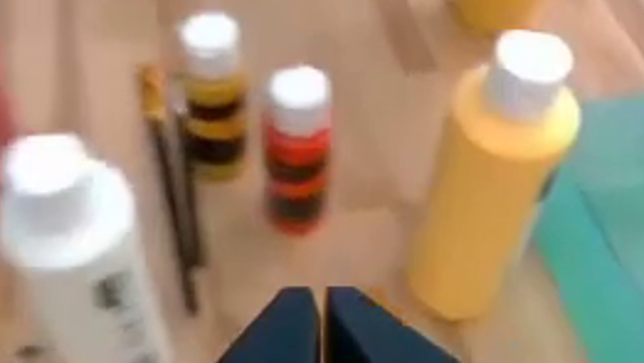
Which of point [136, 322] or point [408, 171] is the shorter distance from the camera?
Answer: That's point [136, 322].
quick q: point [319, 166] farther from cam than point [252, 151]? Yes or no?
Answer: No.
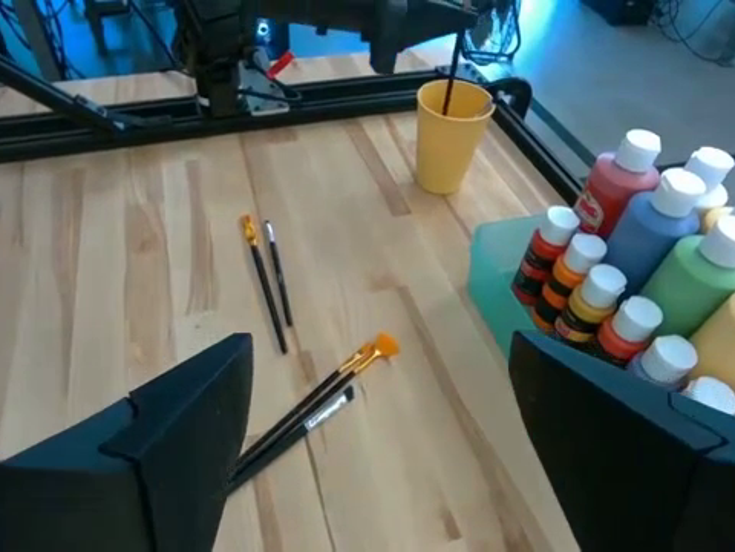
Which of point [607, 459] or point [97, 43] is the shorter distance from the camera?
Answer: That's point [607, 459].
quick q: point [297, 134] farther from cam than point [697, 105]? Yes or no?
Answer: No.
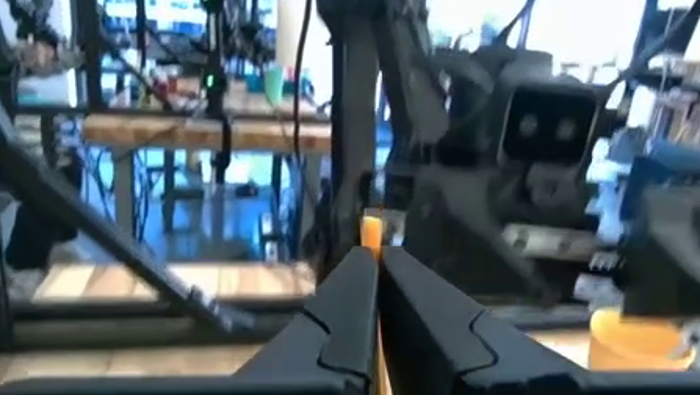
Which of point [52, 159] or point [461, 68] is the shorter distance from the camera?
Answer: That's point [461, 68].
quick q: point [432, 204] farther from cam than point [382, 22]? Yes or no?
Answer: No.
